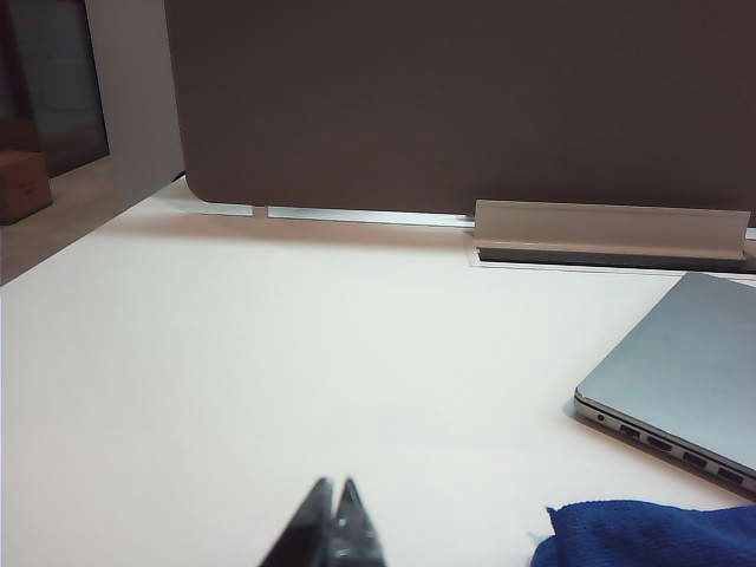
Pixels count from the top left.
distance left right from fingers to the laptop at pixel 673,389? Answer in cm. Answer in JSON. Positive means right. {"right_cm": 21.9}
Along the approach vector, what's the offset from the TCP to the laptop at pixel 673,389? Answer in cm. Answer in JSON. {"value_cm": 25.1}
